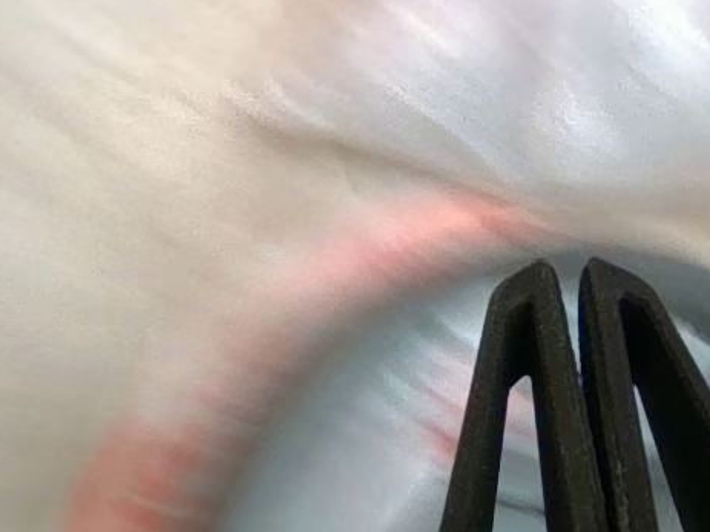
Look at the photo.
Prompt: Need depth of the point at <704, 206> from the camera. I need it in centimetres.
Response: 69.4 cm

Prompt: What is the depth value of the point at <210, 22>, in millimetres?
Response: 610 mm

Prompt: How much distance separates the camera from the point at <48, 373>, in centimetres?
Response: 51.5 cm

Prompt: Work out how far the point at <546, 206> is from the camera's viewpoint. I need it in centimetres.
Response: 61.0 cm

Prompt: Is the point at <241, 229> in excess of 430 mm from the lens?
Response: yep

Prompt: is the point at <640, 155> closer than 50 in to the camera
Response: yep

